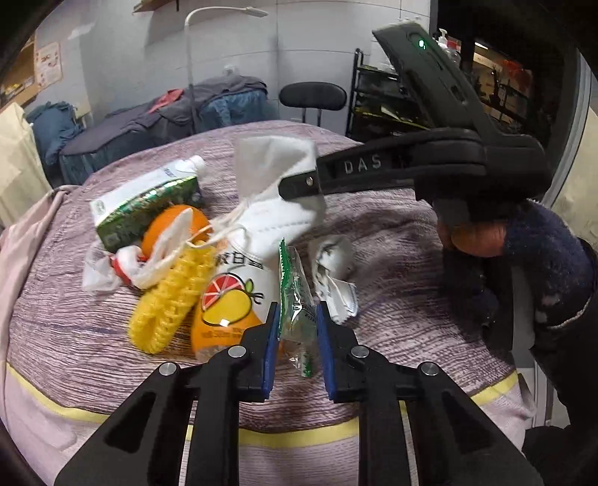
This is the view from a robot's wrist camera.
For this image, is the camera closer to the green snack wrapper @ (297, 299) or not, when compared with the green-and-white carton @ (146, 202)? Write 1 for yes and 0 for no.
1
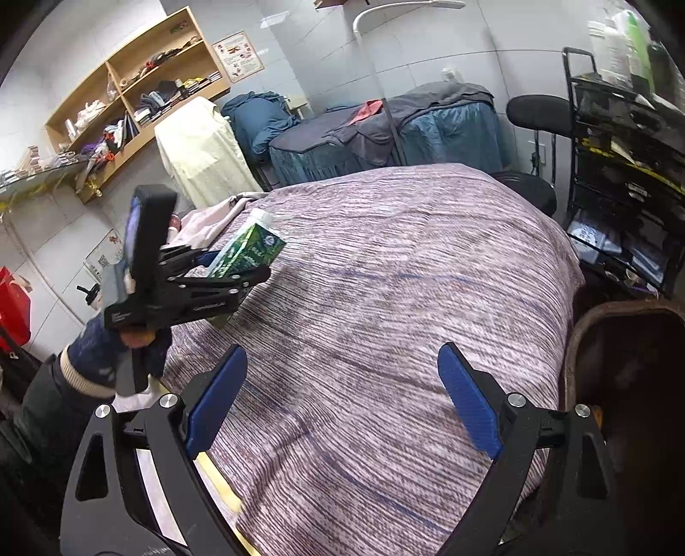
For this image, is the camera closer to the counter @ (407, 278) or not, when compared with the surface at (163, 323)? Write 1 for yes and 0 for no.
0
